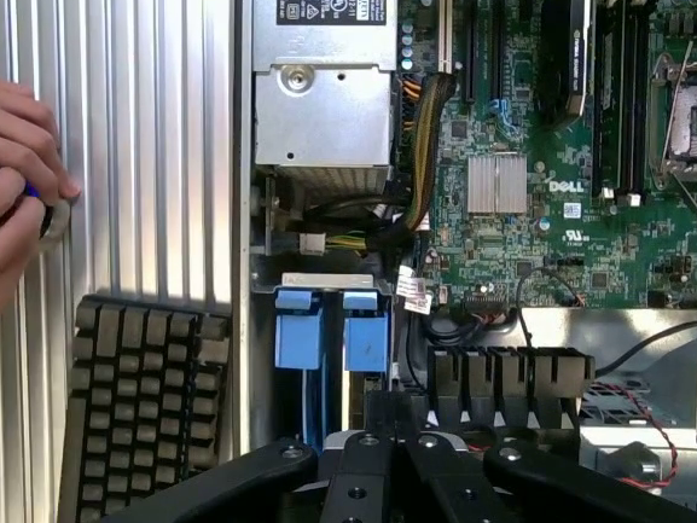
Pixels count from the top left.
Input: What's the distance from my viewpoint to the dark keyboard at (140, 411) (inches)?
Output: 14.5 inches, roughly.
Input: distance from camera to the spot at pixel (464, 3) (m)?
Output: Roughly 0.355 meters.
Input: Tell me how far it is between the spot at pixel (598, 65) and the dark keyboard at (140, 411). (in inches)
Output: ~17.0 inches
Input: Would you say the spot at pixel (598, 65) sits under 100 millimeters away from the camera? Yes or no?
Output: No
